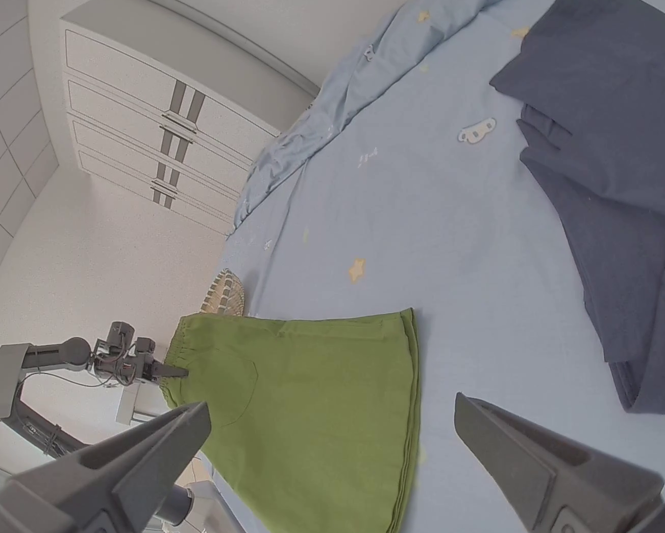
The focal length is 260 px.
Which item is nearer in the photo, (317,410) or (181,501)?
(317,410)

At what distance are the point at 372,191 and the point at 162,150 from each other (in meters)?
1.863

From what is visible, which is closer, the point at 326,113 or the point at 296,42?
the point at 326,113

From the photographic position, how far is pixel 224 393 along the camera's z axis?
0.401 m

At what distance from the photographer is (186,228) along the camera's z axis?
265.9cm

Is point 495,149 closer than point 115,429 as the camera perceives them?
Yes

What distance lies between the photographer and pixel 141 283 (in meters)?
2.747

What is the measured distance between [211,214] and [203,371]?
7.008ft

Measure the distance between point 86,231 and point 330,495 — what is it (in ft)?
12.467

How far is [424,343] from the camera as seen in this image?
0.757 feet

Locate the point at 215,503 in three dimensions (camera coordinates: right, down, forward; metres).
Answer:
(-0.226, 0.461, 0.376)

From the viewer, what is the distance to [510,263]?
0.195 meters

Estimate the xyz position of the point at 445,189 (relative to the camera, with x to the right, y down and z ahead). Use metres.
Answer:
(0.131, -0.089, 0.289)

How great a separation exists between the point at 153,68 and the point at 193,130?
447 millimetres

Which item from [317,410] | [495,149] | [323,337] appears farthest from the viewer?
[323,337]

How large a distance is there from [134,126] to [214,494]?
2034mm

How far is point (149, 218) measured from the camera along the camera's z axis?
252.4 cm

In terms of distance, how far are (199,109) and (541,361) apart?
1.722 meters

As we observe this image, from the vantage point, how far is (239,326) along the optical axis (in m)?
0.453

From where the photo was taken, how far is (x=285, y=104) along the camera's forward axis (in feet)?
4.708

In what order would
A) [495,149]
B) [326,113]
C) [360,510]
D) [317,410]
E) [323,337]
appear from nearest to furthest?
[360,510]
[495,149]
[317,410]
[323,337]
[326,113]

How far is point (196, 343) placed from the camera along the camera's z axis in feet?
1.534

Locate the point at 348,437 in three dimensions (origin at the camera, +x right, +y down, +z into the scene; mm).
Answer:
(17, 172, 238)
